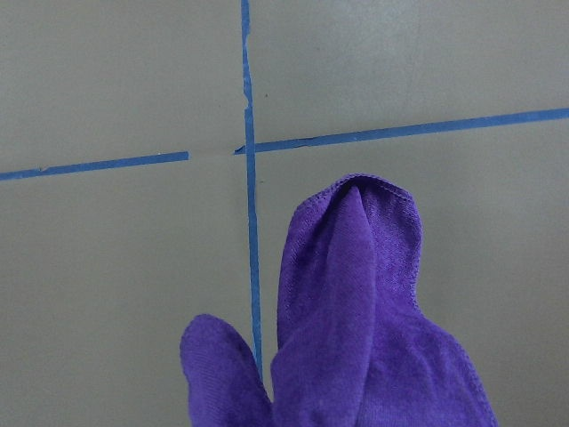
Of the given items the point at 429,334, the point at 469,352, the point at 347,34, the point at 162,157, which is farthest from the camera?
the point at 162,157

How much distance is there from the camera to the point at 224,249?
1.454 ft

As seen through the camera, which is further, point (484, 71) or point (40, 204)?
point (40, 204)

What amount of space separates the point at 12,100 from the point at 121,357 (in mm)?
351

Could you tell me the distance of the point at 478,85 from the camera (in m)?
0.407

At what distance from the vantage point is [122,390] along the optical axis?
452 millimetres

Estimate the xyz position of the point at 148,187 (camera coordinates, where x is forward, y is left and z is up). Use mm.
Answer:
(469, 157, 28)

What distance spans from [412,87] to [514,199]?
0.148m

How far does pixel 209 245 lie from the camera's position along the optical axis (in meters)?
0.447

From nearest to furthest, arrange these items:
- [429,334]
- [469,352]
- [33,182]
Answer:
[429,334], [469,352], [33,182]

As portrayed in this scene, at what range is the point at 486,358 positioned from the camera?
1.250 feet

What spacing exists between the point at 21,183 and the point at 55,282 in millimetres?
132

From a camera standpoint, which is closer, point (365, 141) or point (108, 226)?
point (365, 141)

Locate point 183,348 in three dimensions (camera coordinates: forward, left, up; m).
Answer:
(0.170, 0.042, -0.056)

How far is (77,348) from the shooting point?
1.533 feet

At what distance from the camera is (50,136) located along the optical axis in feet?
1.650

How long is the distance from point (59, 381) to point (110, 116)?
1.024 ft

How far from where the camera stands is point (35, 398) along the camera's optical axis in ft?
1.549

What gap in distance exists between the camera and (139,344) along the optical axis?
0.453 meters

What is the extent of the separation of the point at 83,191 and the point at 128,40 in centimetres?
18.9

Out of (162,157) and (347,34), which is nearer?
(347,34)

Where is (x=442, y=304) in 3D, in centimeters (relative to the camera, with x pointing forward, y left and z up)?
(39.3, -15.0, -8.9)

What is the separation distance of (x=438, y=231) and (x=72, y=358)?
16.70 inches
